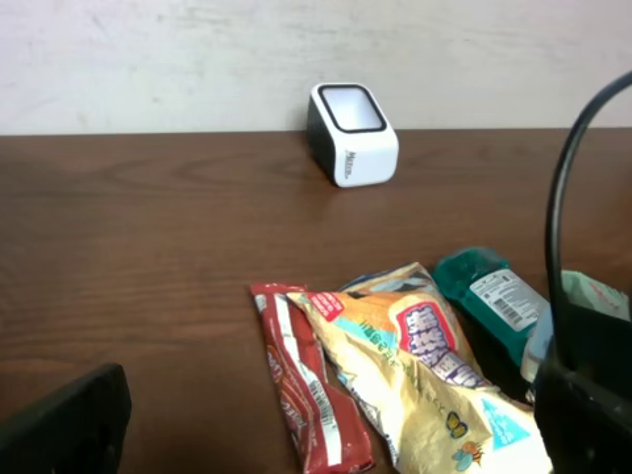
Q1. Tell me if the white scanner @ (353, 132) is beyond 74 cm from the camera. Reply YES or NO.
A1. NO

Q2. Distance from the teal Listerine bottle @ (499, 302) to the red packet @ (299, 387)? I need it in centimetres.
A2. 18.6

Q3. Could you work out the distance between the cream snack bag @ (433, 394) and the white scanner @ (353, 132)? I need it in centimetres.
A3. 33.3

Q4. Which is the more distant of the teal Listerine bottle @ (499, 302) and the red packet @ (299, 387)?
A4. teal Listerine bottle

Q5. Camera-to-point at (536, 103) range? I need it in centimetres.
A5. 73.9

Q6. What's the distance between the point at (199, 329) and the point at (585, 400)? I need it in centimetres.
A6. 30.3

